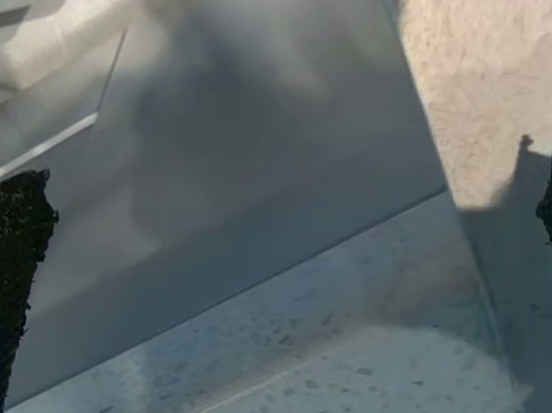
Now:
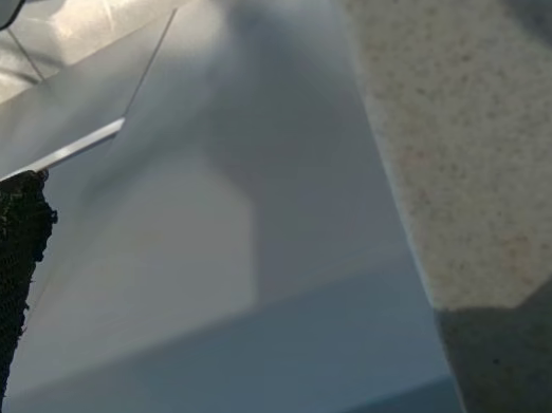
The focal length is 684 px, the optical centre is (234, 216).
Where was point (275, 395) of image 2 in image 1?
[281, 246]
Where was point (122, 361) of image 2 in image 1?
[143, 261]
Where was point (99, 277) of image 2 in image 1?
[105, 218]
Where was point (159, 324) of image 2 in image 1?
[170, 232]
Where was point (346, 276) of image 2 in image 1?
[324, 165]
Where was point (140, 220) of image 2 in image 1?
[132, 175]
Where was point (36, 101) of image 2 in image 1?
out of view
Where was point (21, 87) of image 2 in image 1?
out of view
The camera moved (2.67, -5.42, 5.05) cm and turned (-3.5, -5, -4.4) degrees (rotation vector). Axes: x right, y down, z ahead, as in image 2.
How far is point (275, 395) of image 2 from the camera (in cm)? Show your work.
In image 1: (281, 246)
Lens distortion: small
With the camera's turn undone = (281, 246) rotated by (3.5, 5, 4.4) degrees = (341, 210)
Disparity in y = 210 − 395 = -185 px
Pixels from centre = 210 − 216 = -6 px
Depth = (focal length × move down − pixels from centre × move ahead) / disparity = (684 × (-5.42) − (-6) × 5.05) / (-185) = (-3707.28 − (-30.3)) / (-185) = -3676.98 / (-185) = 19.9 cm
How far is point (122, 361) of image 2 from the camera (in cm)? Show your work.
In image 1: (143, 261)
Lens distortion: small
With the camera's turn undone = (143, 261) rotated by (3.5, 5, 4.4) degrees = (202, 214)
Disparity in y = 214 − 361 = -147 px
Pixels from centre = 214 − 216 = -2 px
Depth = (focal length × move down − pixels from centre × move ahead) / disparity = (684 × (-5.42) − (-2) × 5.05) / (-147) = (-3707.28 − (-10.1)) / (-147) = -3697.18 / (-147) = 25.2 cm
